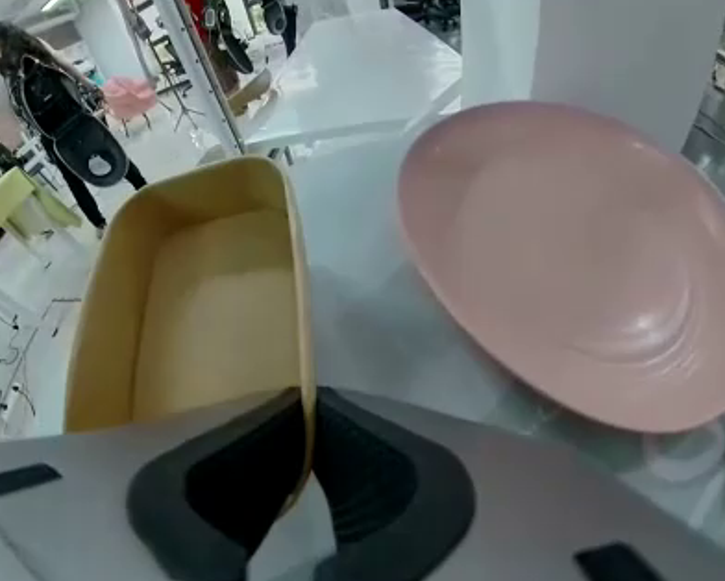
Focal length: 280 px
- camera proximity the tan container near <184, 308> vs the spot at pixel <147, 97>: The tan container near <184, 308>
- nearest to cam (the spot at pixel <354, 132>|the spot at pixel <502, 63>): The spot at pixel <502, 63>
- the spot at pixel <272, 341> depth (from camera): 14.1 centimetres
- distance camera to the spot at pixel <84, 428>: 10.3 centimetres
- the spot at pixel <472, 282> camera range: 16.1 centimetres
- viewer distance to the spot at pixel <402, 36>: 91.5 centimetres
